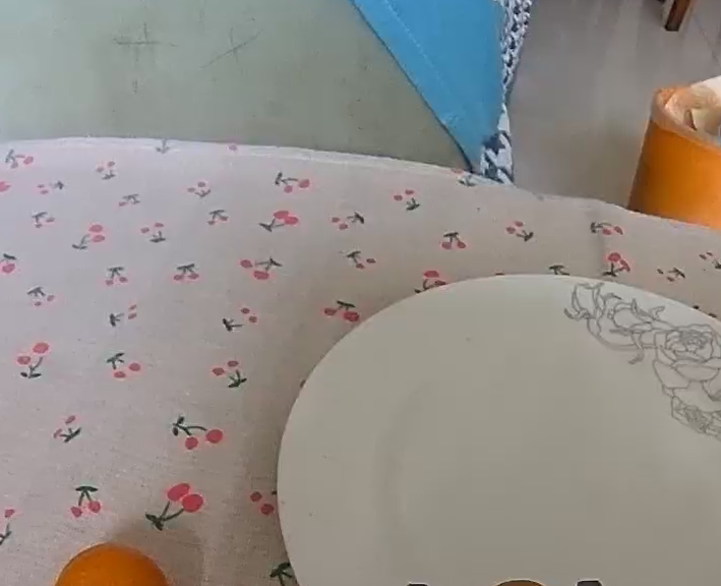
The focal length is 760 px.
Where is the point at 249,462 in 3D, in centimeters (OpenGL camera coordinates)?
(-3.6, -5.2, -23.3)

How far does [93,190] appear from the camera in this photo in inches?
14.02

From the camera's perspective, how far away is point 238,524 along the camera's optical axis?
21.5cm

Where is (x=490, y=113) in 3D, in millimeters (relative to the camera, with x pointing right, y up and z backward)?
(62, 91, -372)

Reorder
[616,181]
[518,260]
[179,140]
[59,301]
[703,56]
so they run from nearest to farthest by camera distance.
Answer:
[59,301] < [518,260] < [179,140] < [616,181] < [703,56]

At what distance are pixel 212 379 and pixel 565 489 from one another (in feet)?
0.41

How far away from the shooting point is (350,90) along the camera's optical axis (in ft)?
1.16

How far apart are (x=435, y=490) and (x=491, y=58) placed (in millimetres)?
216

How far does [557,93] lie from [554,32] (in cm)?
42.7

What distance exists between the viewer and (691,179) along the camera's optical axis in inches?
28.15

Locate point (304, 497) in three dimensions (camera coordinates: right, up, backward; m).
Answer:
(-0.017, -0.056, -0.207)

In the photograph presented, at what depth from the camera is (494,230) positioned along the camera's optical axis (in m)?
0.34

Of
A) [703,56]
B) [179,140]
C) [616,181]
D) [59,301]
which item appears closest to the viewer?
[59,301]

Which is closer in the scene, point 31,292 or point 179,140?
point 31,292

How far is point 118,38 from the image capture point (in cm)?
35.3

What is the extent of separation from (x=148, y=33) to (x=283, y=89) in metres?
0.07

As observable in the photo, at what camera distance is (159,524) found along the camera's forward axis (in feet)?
0.70

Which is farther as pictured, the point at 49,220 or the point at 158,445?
the point at 49,220

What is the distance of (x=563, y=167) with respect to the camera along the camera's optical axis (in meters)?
1.17

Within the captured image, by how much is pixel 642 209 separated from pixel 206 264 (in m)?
0.61

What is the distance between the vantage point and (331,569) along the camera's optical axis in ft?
0.62

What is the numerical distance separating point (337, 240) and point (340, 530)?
0.16 metres

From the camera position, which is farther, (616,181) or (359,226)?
(616,181)
